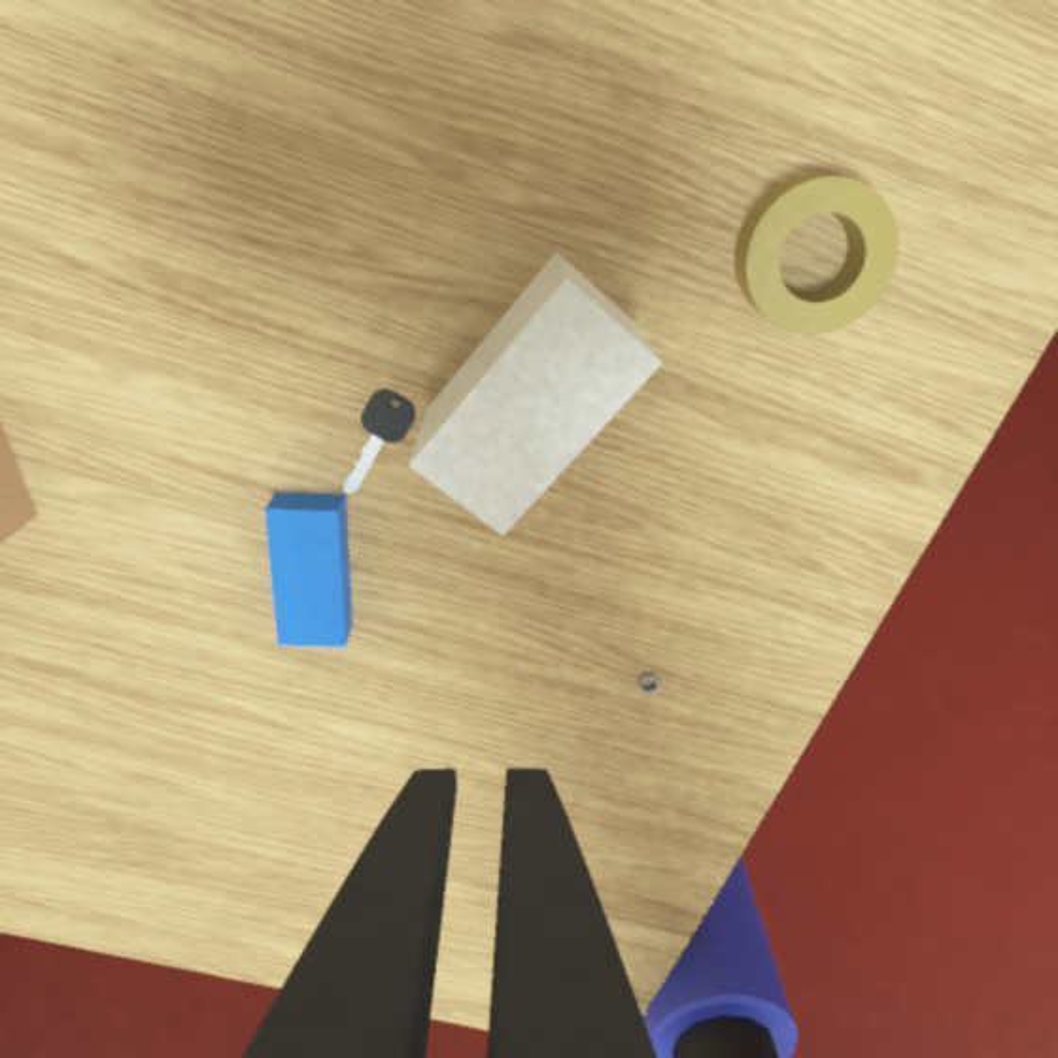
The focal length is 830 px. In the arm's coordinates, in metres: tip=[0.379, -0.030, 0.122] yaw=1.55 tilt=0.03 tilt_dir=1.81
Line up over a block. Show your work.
Block: at (531, 395)
Going straight down, the gripper lands at: (499, 405)
Offset right in the image: about 0.011 m
Offset up in the image: about 0.003 m
Image right, in the arm's axes = (cos(yaw), sin(yaw)) = (cos(1.55), sin(1.55)) = (0.021, 1.000)
Image up, in the arm's axes = (-sin(yaw), cos(yaw)) = (-1.000, 0.021)
Move = offset right * image right + offset up * image up = 0.011 * (0.021, 1.000) + 0.003 * (-1.000, 0.021) = (-0.003, 0.011) m
Target = tip + move = (0.379, -0.030) + (-0.003, 0.011) = (0.376, -0.019) m
Distance to move = sqrt((-0.003)^2 + 0.011^2) = 0.011 m
Already lined up (within 0.02 m)? 0.011 < 0.02, so yes
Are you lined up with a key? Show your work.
Key: at (380, 429)
Going straight down, the gripper lands at: (499, 405)
Offset right in the image: about -0.051 m
Offset up in the image: about -0.028 m
Image right, in the arm's axes = (cos(yaw), sin(yaw)) = (cos(1.55), sin(1.55)) = (0.021, 1.000)
Image up, in the arm's axes = (-sin(yaw), cos(yaw)) = (-1.000, 0.021)
Move = offset right * image right + offset up * image up = -0.051 * (0.021, 1.000) + (-0.028) * (-1.000, 0.021) = (0.027, -0.052) m
Target = tip + move = (0.379, -0.030) + (0.027, -0.052) = (0.406, -0.082) m
Distance to move = sqrt(0.027^2 + (-0.052)^2) = 0.059 m
Lined up (within 0.02 m)? 0.059 >= 0.02, so no
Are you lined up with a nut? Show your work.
Nut: at (650, 686)
Going straight down, the gripper lands at: (499, 405)
Offset right in the image: about 0.067 m
Offset up in the image: about -0.164 m
Image right, in the arm's axes = (cos(yaw), sin(yaw)) = (cos(1.55), sin(1.55)) = (0.021, 1.000)
Image up, in the arm's axes = (-sin(yaw), cos(yaw)) = (-1.000, 0.021)
Move = offset right * image right + offset up * image up = 0.067 * (0.021, 1.000) + (-0.164) * (-1.000, 0.021) = (0.165, 0.064) m
Target = tip + move = (0.379, -0.030) + (0.165, 0.064) = (0.544, 0.034) m
Distance to move = sqrt(0.165^2 + 0.064^2) = 0.177 m
Lined up (within 0.02 m)? 0.177 >= 0.02, so no
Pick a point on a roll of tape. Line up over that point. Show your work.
Roll of tape: at (854, 273)
Going straight down, the gripper lands at: (499, 405)
Offset right in the image: about 0.134 m
Offset up in the image: about 0.033 m
Image right, in the arm's axes = (cos(yaw), sin(yaw)) = (cos(1.55), sin(1.55)) = (0.021, 1.000)
Image up, in the arm's axes = (-sin(yaw), cos(yaw)) = (-1.000, 0.021)
Move = offset right * image right + offset up * image up = 0.134 * (0.021, 1.000) + 0.033 * (-1.000, 0.021) = (-0.030, 0.135) m
Target = tip + move = (0.379, -0.030) + (-0.030, 0.135) = (0.349, 0.105) m
Distance to move = sqrt((-0.030)^2 + 0.135^2) = 0.138 m
Already lined up (within 0.02 m)? 0.138 >= 0.02, so no
